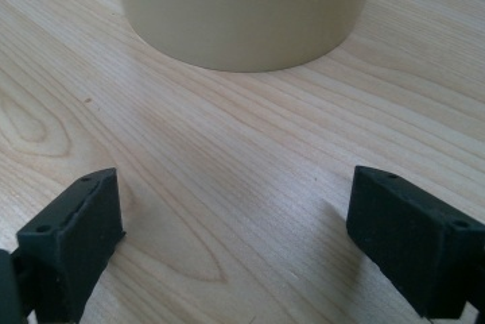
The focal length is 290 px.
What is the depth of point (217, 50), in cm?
12.9
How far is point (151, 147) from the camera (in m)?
0.117
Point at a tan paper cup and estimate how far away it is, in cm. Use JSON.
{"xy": [227, 35], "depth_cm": 12.2}
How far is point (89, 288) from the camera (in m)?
0.067
